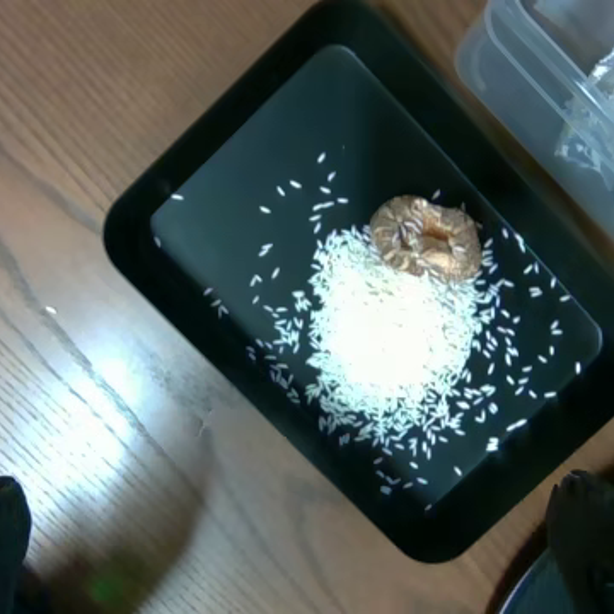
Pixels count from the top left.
Distance, please: fingertips to the black tray @ (341, 101).

270mm

